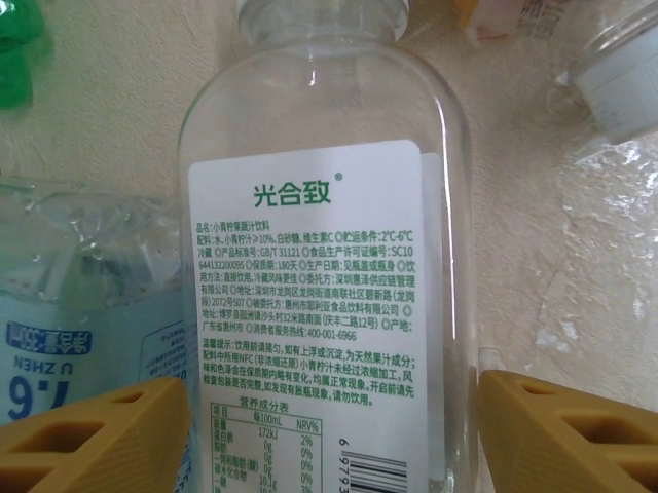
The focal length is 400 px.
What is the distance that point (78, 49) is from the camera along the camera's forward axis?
140 millimetres

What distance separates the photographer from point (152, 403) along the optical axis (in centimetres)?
7.7

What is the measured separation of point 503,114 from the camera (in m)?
0.110

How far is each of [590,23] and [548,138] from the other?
28 millimetres

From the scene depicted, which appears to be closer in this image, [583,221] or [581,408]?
[581,408]

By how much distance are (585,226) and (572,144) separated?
0.022 meters

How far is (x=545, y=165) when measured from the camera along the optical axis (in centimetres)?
10.8

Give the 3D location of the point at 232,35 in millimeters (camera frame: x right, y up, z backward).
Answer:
(-29, 67, -127)

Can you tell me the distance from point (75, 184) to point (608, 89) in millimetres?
159

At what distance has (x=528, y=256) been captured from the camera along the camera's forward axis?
0.111m

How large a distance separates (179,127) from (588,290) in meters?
0.132

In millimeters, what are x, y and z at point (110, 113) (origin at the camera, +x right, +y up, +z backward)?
(-75, 45, -138)

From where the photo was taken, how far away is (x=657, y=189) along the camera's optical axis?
0.103 metres

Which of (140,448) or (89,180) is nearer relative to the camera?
(140,448)

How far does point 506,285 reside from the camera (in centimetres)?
11.2

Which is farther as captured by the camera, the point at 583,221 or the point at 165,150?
the point at 165,150

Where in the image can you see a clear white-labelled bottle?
(319,257)

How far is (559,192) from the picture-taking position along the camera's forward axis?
0.108 meters

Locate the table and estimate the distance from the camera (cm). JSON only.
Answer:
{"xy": [545, 268], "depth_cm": 11.0}
